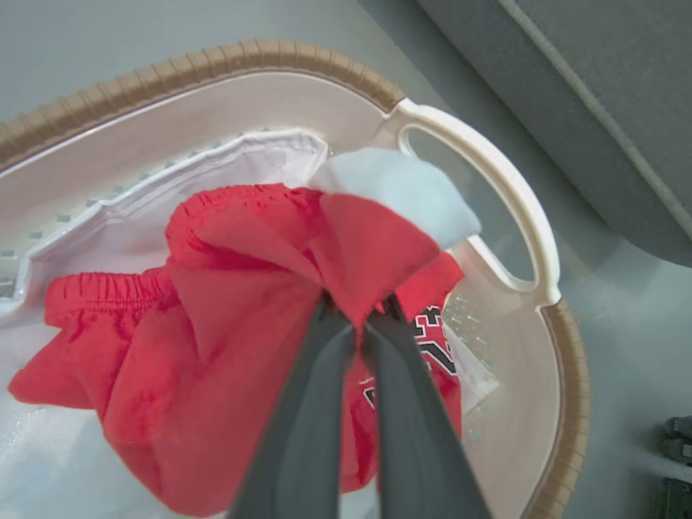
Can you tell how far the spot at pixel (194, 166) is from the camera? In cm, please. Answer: approximately 19.2 centimeters
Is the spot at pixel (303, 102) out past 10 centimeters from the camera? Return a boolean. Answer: true
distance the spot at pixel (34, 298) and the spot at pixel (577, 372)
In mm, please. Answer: approximately 255 millimeters
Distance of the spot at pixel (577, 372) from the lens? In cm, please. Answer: approximately 14.8 centimeters
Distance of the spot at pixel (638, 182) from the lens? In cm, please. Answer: approximately 27.3 centimeters
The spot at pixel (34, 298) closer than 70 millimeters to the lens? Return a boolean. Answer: false
